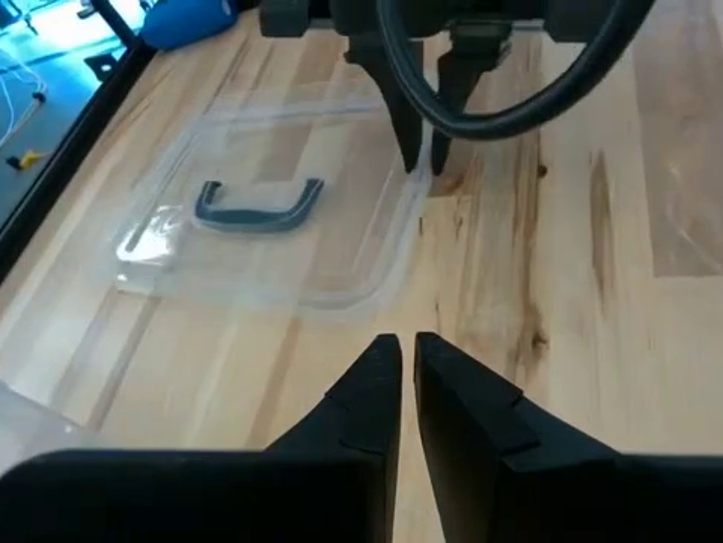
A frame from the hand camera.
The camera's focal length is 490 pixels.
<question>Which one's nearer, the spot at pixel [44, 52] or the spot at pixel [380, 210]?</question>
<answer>spot at pixel [380, 210]</answer>
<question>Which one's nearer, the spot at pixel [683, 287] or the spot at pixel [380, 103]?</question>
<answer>spot at pixel [683, 287]</answer>
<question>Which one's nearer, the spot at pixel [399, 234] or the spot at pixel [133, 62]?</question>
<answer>spot at pixel [399, 234]</answer>
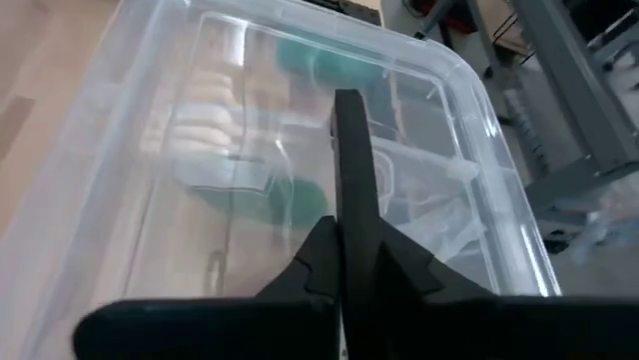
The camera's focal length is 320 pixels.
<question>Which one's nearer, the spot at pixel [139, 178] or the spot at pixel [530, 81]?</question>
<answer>spot at pixel [139, 178]</answer>
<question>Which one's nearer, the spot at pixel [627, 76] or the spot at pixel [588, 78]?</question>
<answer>spot at pixel [588, 78]</answer>
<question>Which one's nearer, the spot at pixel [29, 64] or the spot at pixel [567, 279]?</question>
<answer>spot at pixel [29, 64]</answer>
